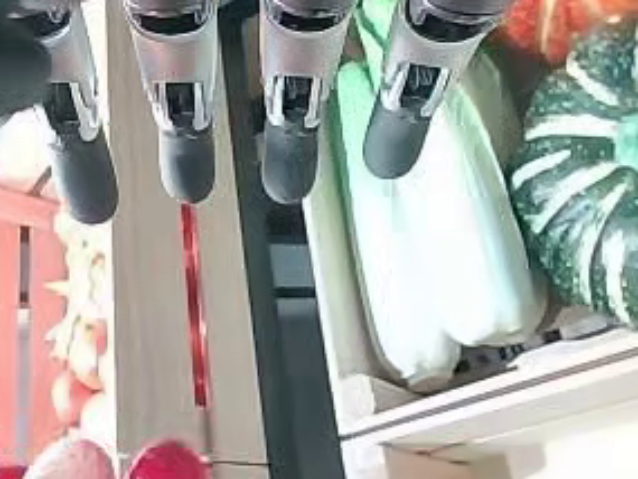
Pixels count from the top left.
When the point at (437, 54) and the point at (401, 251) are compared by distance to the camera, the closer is the point at (437, 54).
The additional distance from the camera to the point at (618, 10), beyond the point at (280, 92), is 15 inches.
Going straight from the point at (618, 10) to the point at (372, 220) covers 8 inches.
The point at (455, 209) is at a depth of 20 inches.
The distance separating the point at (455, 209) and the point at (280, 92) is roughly 14 inches.
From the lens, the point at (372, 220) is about 23 inches away.
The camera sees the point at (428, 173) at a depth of 21 inches.
